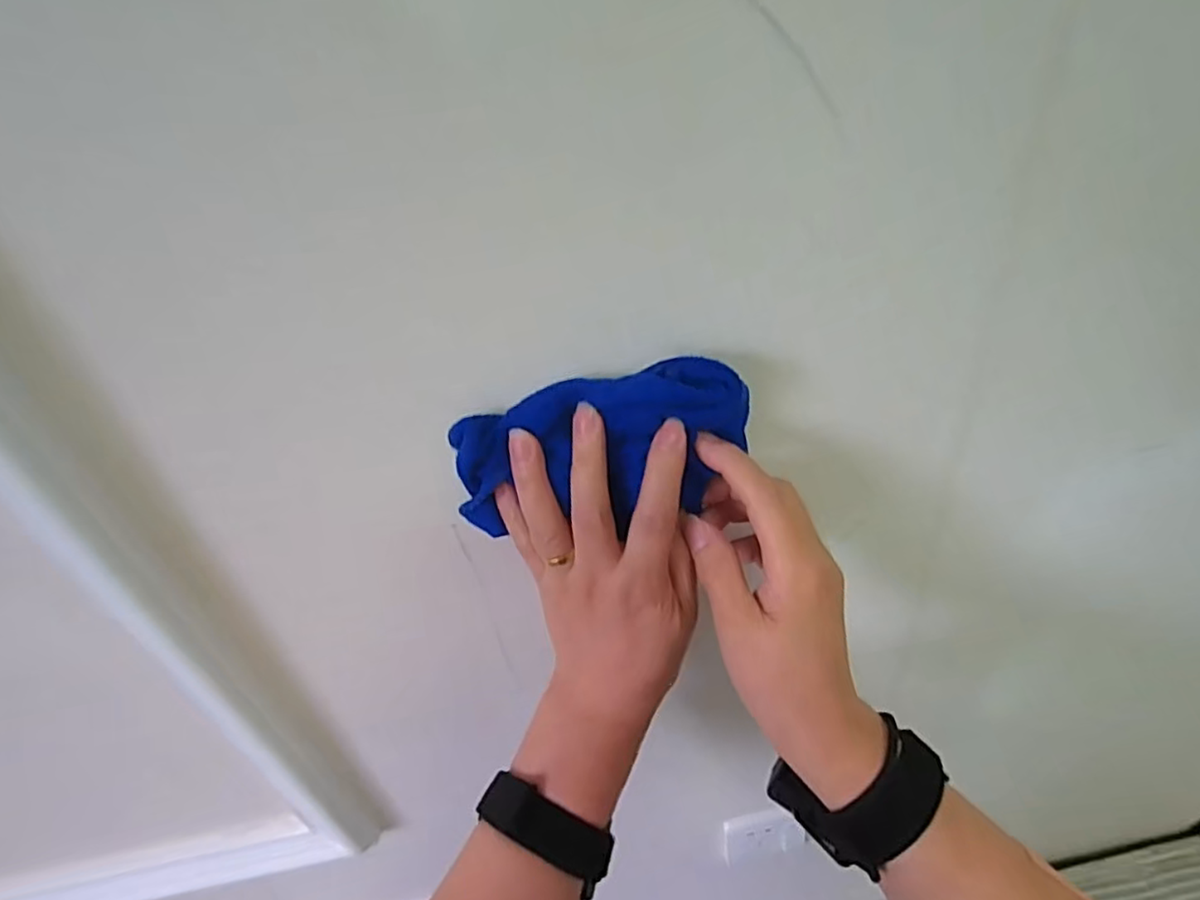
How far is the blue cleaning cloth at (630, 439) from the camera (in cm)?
30.1
